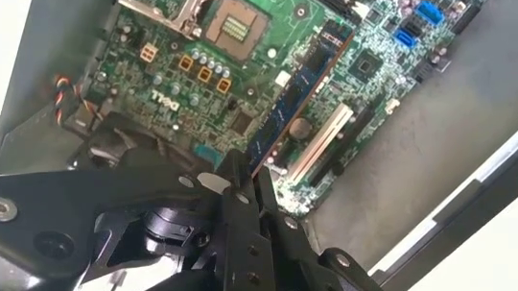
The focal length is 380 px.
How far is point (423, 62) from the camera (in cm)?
31.2
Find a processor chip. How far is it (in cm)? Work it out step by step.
Location: (235, 31)
Endpoints: (223, 49), (250, 4)
Apparent span = sqrt((250 - 223)**2 + (49 - 4)**2) = 52 px
Real span ~ 4.0 cm
Depth = focal length * real span / apparent span = 380 * 4.0 / 52 = 29.2 cm
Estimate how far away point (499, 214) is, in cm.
20.8
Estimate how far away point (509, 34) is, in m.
0.259
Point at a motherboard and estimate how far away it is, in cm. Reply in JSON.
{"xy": [280, 60], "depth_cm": 31.9}
